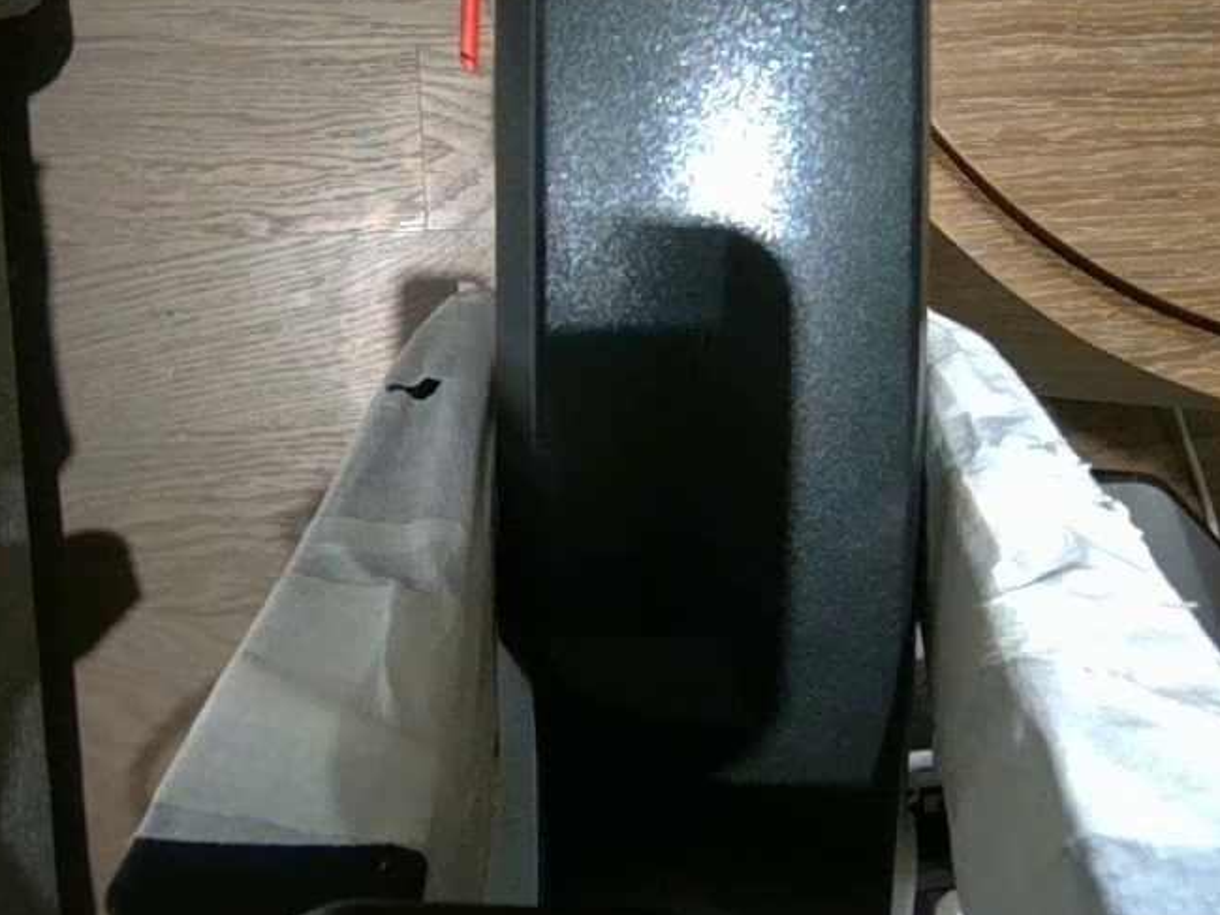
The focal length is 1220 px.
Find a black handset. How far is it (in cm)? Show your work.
Pixel: (705, 83)
Endpoints: (497, 360), (920, 360)
Apparent size = 920 − 497 = 423 px
Physical size ≈ 3.9 cm
Depth = focal length × physical size / apparent size = 1220 × 3.9 / 423 = 11.2 cm
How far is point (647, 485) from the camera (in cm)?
11.0
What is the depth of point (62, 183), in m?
0.845
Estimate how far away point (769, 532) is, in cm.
11.0
